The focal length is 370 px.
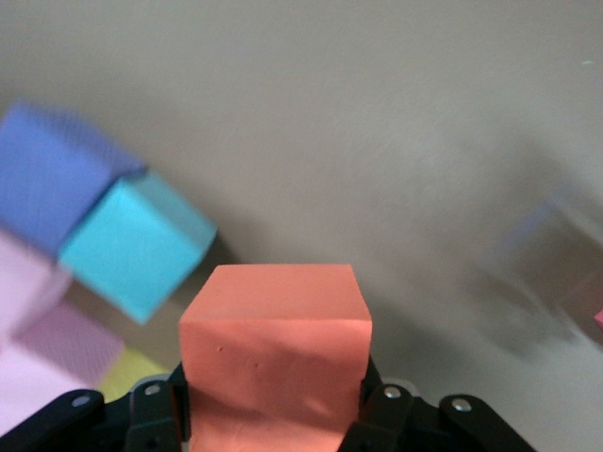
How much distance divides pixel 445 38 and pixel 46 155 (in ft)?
0.85

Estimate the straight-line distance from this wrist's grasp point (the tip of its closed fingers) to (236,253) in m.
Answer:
0.13

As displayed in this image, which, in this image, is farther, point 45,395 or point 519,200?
point 519,200

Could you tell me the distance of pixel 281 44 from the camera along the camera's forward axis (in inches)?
9.58

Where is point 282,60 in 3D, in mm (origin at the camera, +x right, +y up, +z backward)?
(-15, 115, -246)

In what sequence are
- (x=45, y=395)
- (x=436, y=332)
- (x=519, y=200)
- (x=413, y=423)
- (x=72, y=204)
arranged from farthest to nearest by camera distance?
(x=436, y=332)
(x=519, y=200)
(x=45, y=395)
(x=72, y=204)
(x=413, y=423)

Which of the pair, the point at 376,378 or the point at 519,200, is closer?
the point at 376,378

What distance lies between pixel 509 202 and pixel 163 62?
0.28 metres

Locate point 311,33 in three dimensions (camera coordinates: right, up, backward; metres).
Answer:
(0.005, 0.132, -0.244)

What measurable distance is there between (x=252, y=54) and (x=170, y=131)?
7.7cm

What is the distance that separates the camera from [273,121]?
25.5 centimetres

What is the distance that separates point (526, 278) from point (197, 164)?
281mm

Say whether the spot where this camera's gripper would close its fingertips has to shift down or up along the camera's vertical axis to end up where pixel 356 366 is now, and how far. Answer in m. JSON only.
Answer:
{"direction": "up", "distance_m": 0.018}

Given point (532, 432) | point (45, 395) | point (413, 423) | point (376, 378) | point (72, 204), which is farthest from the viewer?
point (532, 432)

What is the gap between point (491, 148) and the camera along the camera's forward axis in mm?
276

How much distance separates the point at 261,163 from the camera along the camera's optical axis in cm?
26.1

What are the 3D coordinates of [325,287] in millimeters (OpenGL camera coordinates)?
(8, -22, -143)

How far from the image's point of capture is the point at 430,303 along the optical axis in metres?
0.30

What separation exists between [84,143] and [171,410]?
17.9 cm

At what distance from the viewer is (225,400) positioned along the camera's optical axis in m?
0.12

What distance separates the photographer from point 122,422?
0.10m

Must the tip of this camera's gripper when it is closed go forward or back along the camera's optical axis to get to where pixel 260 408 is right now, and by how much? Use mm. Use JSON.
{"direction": "back", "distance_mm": 44}

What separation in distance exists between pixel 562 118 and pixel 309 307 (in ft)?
0.89

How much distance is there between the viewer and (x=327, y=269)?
0.534 ft

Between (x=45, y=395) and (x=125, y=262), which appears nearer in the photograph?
(x=125, y=262)

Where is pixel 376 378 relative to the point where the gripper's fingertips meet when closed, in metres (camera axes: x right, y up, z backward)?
(0.035, 0.011, 0.039)

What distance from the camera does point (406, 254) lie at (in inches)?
11.41
